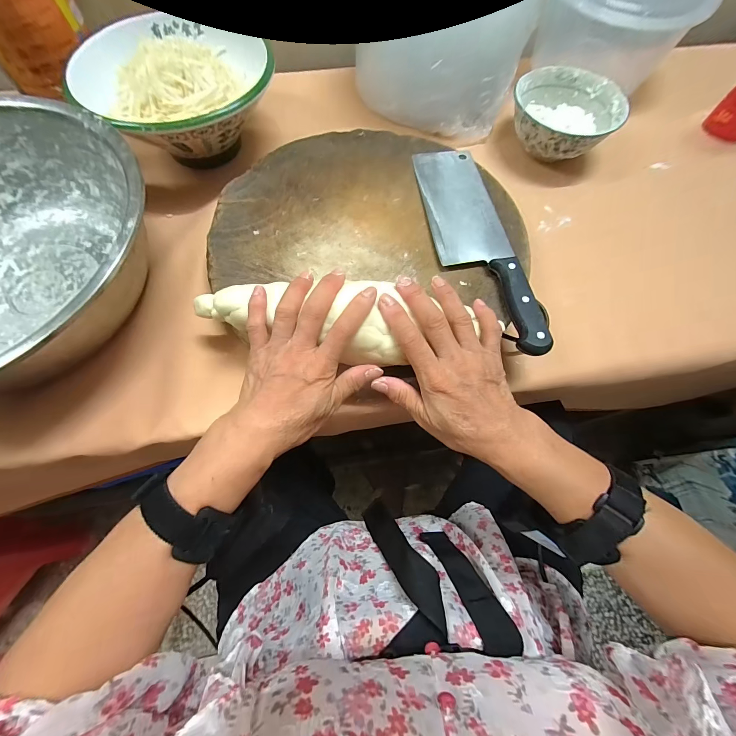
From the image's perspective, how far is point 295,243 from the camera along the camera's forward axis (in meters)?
0.363

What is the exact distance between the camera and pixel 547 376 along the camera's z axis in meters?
0.356

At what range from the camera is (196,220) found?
0.426 meters

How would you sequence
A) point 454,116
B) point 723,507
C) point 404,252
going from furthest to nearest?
point 723,507, point 454,116, point 404,252

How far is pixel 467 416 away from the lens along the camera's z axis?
252 mm

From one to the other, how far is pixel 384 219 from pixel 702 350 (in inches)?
16.26

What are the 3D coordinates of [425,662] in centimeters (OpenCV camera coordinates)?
(3.6, 18.4, 20.1)

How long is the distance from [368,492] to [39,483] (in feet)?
2.412

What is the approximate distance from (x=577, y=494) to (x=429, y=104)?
19.87 inches

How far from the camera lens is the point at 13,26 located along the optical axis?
0.376 metres

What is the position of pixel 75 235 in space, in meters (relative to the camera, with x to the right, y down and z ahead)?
(-0.370, -0.168, 0.408)

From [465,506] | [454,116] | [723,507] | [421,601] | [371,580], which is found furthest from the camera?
[723,507]

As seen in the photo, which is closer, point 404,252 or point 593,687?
point 593,687

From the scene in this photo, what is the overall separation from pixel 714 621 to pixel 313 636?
0.888 feet

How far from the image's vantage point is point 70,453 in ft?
1.030

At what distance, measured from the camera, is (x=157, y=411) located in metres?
0.321

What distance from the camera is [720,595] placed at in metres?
0.196

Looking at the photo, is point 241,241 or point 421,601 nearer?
point 421,601

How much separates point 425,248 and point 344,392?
201 millimetres

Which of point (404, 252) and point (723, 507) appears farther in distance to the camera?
point (723, 507)

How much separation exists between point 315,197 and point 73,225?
31.5cm

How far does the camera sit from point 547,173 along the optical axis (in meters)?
0.475

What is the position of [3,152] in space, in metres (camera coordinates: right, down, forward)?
(-0.424, -0.251, 0.375)
